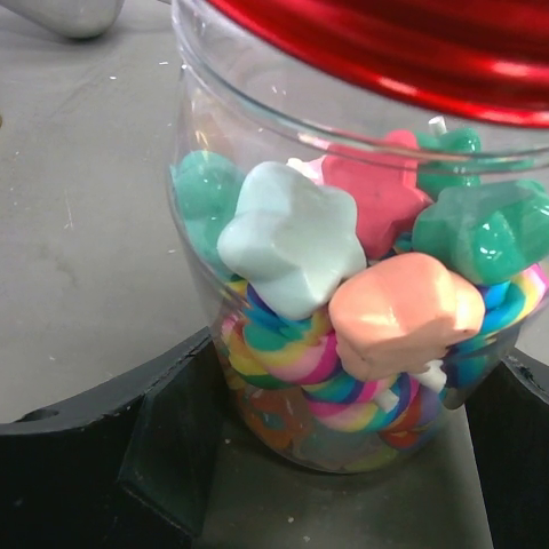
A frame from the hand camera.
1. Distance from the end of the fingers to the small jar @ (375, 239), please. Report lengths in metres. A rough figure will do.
0.09 metres away.
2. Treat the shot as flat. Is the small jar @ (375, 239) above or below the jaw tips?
The small jar @ (375, 239) appears above the jaw tips in the shot.
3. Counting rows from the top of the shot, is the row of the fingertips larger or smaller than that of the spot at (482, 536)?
The row number is smaller for the fingertips.
